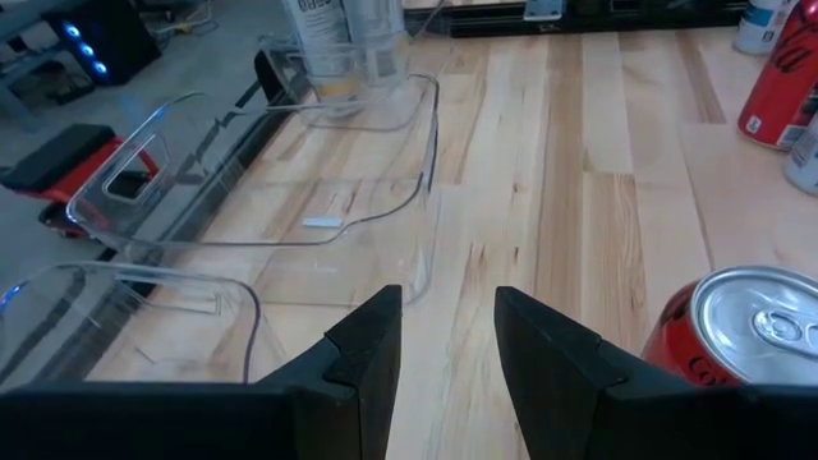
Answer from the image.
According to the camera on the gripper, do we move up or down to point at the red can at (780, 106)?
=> Up.
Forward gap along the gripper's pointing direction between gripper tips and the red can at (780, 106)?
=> Approx. 25.7 cm.
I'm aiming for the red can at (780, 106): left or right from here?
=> Right.
